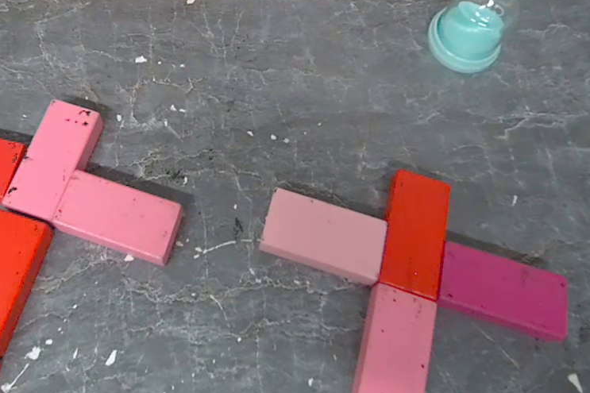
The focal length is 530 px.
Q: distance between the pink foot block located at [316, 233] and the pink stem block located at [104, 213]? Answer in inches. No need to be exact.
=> 4
